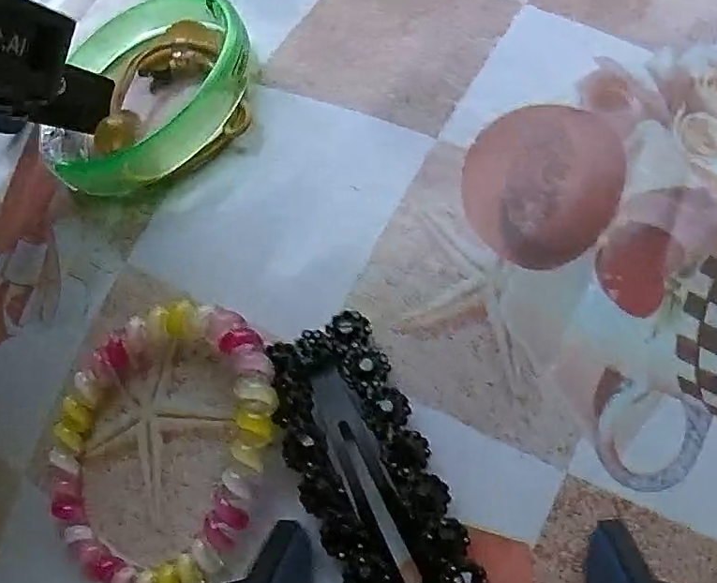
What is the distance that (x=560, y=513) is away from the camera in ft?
0.380

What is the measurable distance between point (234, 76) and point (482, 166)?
0.249 ft

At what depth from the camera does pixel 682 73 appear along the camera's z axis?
155 millimetres

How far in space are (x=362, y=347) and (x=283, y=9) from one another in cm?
12.9

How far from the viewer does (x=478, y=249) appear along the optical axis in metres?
0.141

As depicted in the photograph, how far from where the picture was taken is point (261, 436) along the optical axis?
11.9 cm

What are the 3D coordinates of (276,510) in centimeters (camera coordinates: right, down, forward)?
(-2.0, 4.9, 12.5)

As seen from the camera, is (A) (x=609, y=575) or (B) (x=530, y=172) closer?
(A) (x=609, y=575)

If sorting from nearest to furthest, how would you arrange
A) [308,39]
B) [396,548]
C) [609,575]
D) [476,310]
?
[609,575] → [396,548] → [476,310] → [308,39]

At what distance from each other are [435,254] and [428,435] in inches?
1.77

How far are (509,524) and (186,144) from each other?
0.429ft

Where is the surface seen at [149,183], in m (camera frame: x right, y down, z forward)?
(-0.062, -0.033, 0.161)

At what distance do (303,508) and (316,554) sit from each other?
1.1cm

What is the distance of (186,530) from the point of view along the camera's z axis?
127mm

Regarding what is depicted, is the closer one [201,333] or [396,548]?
[396,548]

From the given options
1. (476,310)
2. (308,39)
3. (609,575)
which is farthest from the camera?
(308,39)

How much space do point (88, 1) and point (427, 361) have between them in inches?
8.53

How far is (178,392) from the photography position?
0.457ft

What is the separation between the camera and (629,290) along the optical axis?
0.132 metres

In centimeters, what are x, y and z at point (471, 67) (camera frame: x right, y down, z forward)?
(3.2, -6.9, 16.4)

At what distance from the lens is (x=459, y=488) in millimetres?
121

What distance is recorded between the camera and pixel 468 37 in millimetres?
169
